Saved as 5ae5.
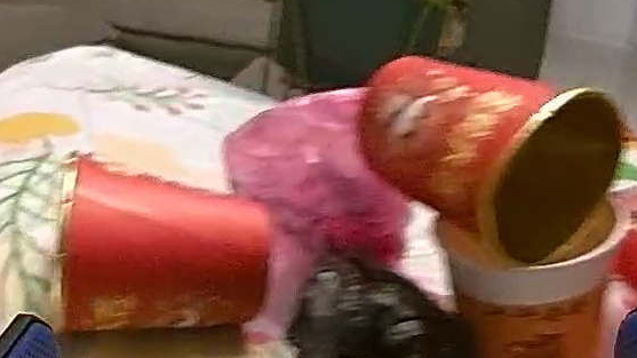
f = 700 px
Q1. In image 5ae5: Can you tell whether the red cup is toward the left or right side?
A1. Right

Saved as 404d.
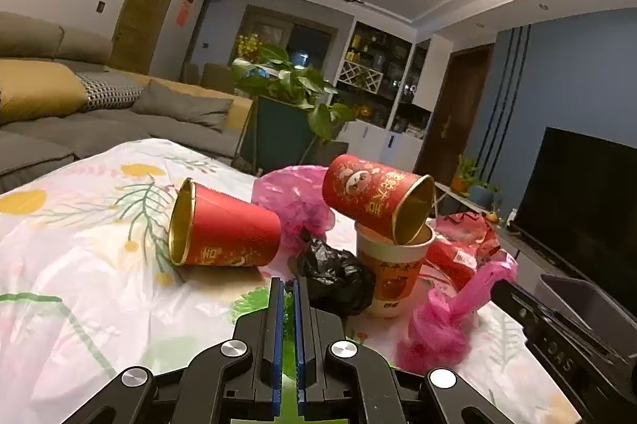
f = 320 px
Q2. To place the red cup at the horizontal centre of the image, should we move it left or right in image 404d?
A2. Right

